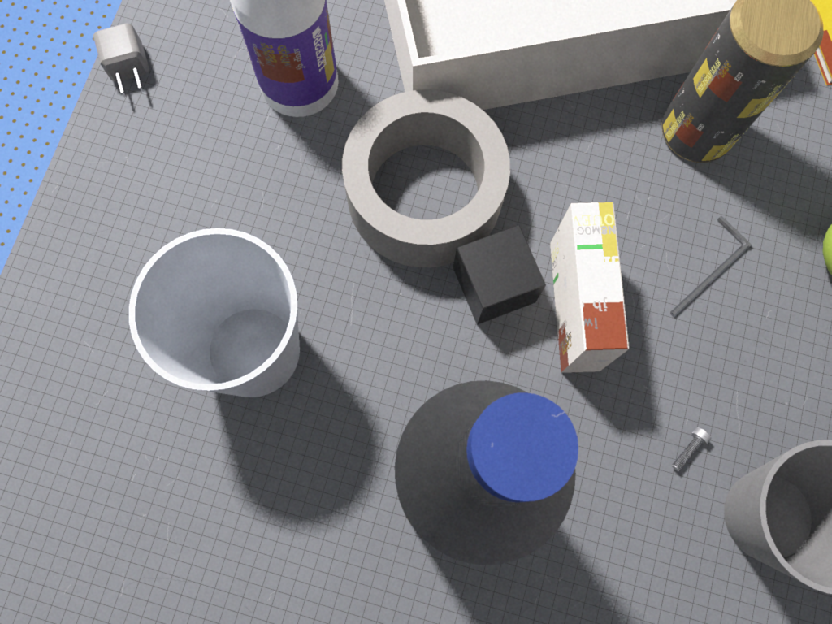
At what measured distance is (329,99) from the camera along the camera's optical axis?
577 mm

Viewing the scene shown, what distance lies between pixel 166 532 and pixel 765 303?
426 mm

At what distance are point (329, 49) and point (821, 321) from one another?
38.1 centimetres

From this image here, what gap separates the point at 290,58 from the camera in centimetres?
50.6

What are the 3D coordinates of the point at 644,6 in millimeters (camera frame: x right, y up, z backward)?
(173, 231, -601)

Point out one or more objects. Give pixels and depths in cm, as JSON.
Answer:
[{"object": "plug", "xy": [121, 54], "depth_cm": 55.7}, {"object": "cup", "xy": [217, 314], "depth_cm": 52.1}]

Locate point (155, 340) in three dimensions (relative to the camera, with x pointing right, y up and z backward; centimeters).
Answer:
(-14.4, -1.6, -44.1)

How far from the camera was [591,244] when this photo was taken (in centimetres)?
47.8

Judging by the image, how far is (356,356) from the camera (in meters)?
0.534

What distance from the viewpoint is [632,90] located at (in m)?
0.587

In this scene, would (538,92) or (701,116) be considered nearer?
(701,116)

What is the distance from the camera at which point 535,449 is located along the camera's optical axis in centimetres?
22.2

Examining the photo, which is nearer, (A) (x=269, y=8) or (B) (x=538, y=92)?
(A) (x=269, y=8)

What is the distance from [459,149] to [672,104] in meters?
0.151

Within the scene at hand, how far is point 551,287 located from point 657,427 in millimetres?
117

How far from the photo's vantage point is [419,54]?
0.588 meters

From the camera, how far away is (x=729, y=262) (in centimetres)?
55.0

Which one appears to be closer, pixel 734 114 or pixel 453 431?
pixel 453 431
